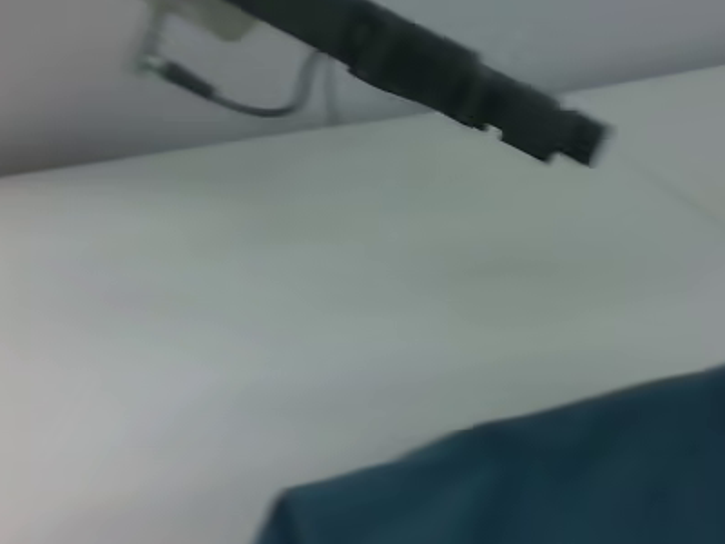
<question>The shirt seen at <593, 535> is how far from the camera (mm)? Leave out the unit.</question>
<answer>470</answer>
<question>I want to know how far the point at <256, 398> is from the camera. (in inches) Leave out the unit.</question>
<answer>22.5</answer>
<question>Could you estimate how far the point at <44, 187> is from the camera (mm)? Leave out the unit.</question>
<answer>813</answer>
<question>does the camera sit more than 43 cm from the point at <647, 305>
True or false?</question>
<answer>true</answer>
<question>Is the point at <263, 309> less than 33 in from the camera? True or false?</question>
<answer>true</answer>
